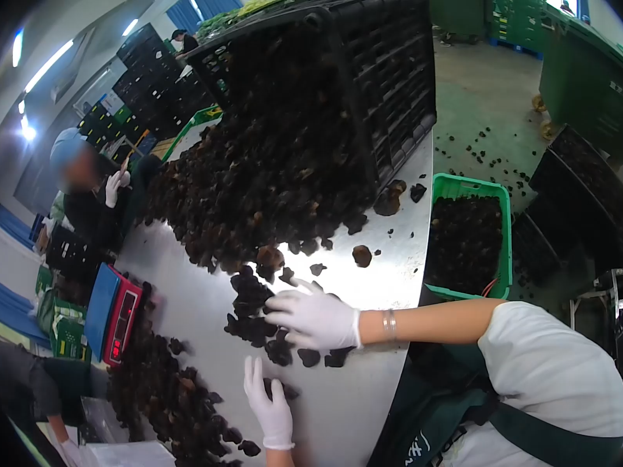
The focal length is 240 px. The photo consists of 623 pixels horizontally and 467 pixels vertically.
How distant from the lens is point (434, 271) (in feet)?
3.303

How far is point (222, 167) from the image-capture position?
1.752ft

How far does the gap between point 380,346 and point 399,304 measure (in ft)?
0.253

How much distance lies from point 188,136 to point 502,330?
1.288 metres

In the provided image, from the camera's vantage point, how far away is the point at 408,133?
1.512ft

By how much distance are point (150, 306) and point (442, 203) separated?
131.5 cm

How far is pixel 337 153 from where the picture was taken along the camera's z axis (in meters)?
0.446

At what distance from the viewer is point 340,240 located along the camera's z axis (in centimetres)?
46.6

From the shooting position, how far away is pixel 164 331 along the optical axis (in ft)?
1.701

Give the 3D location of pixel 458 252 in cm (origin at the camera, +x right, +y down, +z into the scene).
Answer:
(67.3, 8.7, 94.9)

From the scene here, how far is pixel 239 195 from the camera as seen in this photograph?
1.653 feet

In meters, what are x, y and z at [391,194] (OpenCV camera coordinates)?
(0.161, -0.079, 0.464)

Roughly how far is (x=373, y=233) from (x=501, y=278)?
79.3cm

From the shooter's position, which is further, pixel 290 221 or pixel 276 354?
pixel 290 221

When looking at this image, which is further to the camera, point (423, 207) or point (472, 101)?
point (472, 101)

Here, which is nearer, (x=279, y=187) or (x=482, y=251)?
(x=279, y=187)

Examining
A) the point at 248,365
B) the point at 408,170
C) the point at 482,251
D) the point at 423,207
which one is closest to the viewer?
the point at 248,365

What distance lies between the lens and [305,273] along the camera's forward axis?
1.488 ft

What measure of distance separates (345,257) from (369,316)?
15.3 centimetres

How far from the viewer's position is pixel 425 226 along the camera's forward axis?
0.419 meters

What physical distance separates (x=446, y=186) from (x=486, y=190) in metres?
0.228

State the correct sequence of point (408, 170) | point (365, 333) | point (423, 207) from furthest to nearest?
1. point (408, 170)
2. point (423, 207)
3. point (365, 333)

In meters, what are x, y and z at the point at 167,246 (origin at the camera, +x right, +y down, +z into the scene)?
(-0.462, 0.038, 0.666)
